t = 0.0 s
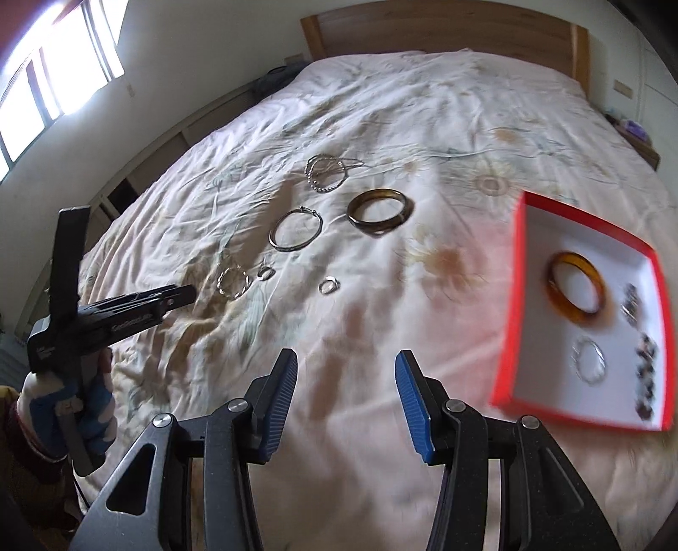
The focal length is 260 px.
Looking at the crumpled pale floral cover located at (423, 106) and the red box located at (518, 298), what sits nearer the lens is the red box.
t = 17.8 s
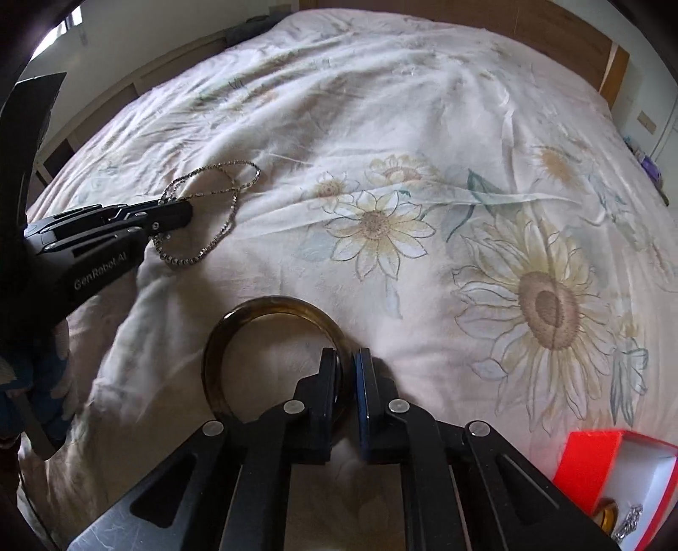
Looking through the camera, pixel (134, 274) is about 0.139 m away.
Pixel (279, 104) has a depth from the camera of 0.196 m.
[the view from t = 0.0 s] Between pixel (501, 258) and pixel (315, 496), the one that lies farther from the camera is pixel (501, 258).
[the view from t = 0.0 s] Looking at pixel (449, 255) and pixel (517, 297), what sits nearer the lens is pixel (517, 297).
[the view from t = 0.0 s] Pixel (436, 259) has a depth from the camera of 0.235 m.
